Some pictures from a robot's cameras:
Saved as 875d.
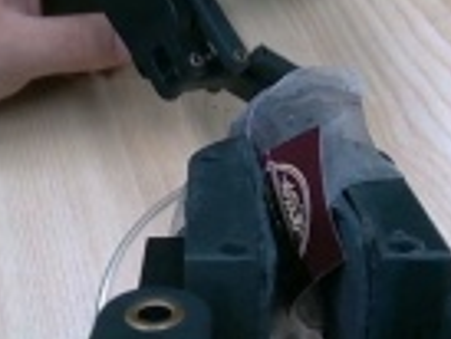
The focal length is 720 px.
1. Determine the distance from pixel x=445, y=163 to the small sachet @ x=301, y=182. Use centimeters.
18.9 centimetres
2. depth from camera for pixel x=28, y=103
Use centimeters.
32.9 centimetres
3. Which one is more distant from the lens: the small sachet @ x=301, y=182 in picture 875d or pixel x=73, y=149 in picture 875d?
pixel x=73, y=149 in picture 875d
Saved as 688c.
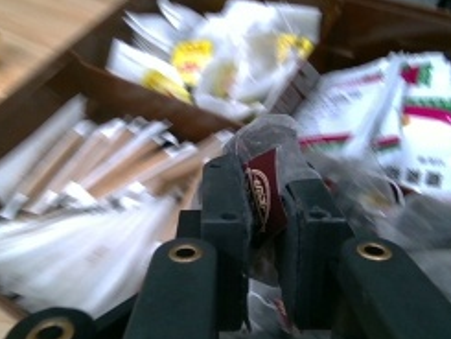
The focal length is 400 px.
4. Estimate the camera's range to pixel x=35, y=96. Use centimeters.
22.4 centimetres
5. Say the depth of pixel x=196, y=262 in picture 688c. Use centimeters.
6.8 centimetres
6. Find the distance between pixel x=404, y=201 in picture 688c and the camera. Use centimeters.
17.2 centimetres
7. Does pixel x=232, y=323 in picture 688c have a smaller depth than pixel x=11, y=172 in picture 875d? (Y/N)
Y
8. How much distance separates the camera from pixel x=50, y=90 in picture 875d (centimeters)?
33.1 centimetres
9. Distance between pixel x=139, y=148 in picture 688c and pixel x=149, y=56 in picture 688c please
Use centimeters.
6.7 centimetres
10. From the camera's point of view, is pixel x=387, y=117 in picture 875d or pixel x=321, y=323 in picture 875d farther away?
pixel x=387, y=117 in picture 875d
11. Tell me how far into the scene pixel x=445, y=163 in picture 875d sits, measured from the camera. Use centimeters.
27.2 centimetres
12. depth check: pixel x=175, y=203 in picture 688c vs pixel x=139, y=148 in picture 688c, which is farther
pixel x=139, y=148 in picture 688c
